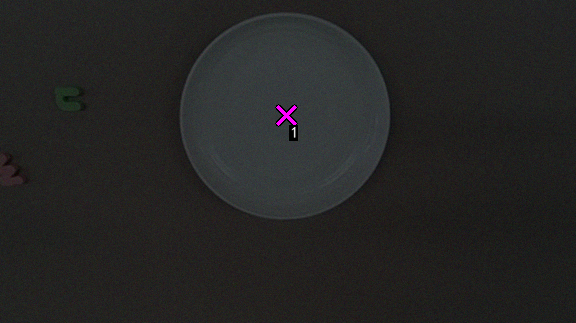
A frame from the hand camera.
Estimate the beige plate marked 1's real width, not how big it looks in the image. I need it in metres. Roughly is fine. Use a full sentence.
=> The beige plate marked 1 is roughly 0.20 metres across.
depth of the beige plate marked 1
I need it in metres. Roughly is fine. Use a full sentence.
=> The beige plate marked 1 sits 0.51 metres from the camera.
